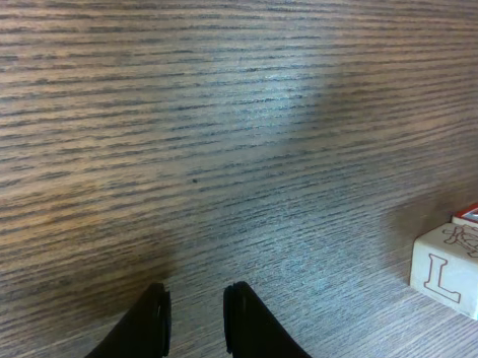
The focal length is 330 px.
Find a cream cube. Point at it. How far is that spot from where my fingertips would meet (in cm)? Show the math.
Where the fingertips would meet: at (198, 299), depth: about 9.5 cm
Cream cube: at (463, 269), depth: about 14.5 cm
Forward = object depth - fingertip depth = 14.5 - 9.5 = 5.0 cm
Right of the fingertips: about 11.7 cm
Down from the fingertips: about 0.5 cm
Straight-line distance = sqrt(forward^2 + right^2 + down^2) = sqrt(5.0^2 + 11.7^2 + 0.5^2) = 12.7 cm
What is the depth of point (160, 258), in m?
0.10
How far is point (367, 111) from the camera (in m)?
0.13
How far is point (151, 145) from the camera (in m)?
0.09
